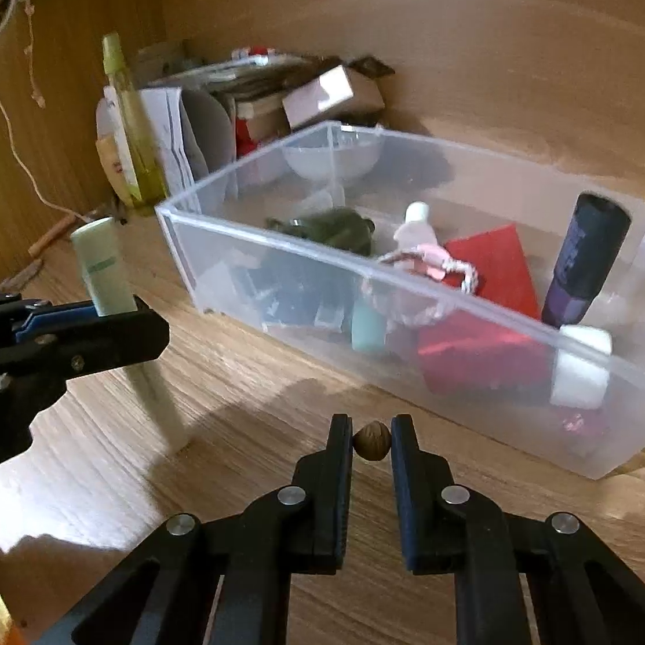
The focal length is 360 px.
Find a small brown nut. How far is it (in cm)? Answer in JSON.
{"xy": [371, 441], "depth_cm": 12.0}
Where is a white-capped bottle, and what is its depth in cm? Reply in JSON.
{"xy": [416, 226], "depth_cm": 23.8}
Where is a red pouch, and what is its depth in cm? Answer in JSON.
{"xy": [494, 272], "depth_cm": 18.6}
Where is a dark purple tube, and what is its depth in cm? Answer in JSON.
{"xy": [585, 261], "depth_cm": 13.0}
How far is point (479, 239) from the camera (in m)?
0.233
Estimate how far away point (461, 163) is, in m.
0.220
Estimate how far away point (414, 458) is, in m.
0.094
